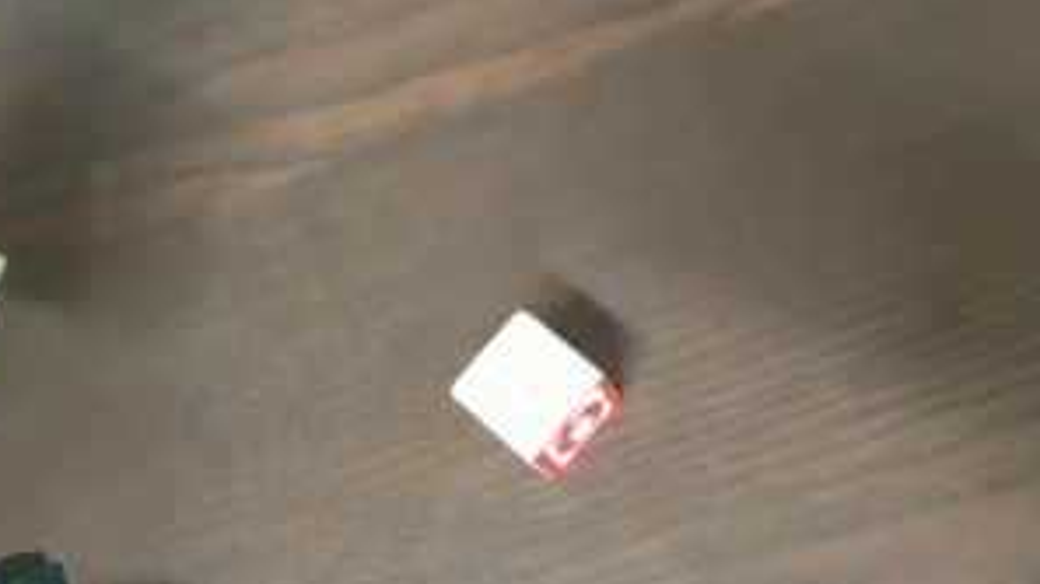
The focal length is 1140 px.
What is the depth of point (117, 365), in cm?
36.0
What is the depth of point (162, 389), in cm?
35.4
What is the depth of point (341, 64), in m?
0.389
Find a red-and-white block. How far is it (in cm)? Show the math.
Pixel: (534, 389)
Opposite edges: (484, 347), (589, 440)
Size in the image = √((589 - 484)² + (440 - 347)²) = 140 px
Actual size ≈ 3.8 cm
Depth = focal length × actual size / size in the image = 1140 × 3.8 / 140 = 30.9 cm
